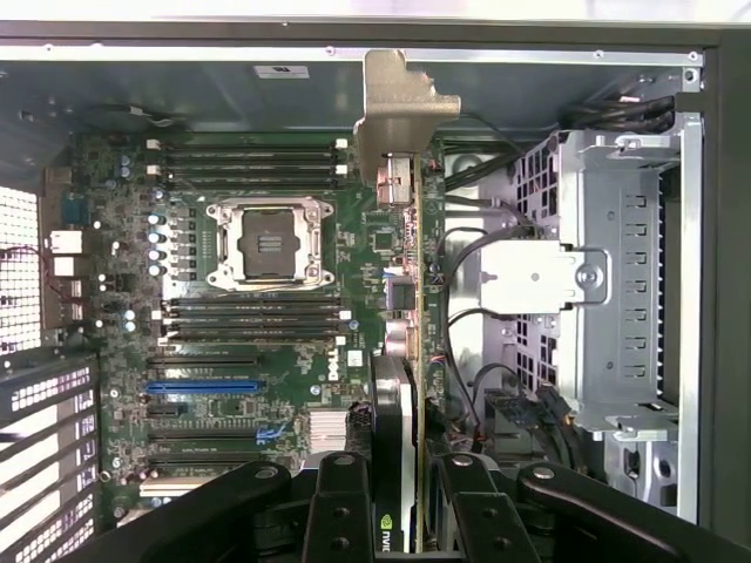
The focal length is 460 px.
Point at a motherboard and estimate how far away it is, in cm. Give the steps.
Pixel: (249, 275)
Endpoints: (86, 329), (438, 329)
Span in the image = 438 - 86 = 352 px
True span ≈ 28.7 cm
Depth = focal length × true span / span in the image = 460 × 28.7 / 352 = 37.5 cm
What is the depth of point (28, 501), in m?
0.298
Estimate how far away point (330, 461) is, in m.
0.108
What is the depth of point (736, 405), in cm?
24.1
